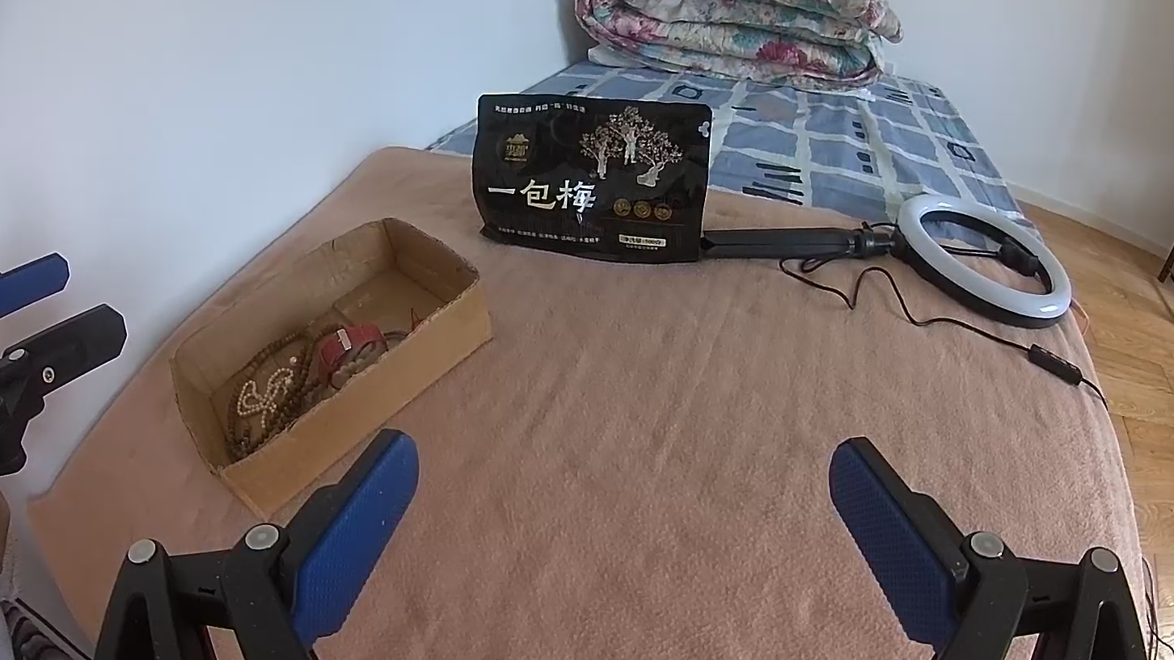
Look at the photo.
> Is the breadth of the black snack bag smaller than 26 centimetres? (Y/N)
Y
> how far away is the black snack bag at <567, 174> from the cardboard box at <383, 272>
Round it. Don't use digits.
Twenty-one centimetres
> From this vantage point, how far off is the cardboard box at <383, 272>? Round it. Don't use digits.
Forty-seven centimetres
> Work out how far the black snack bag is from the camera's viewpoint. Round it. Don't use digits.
Forty-eight centimetres
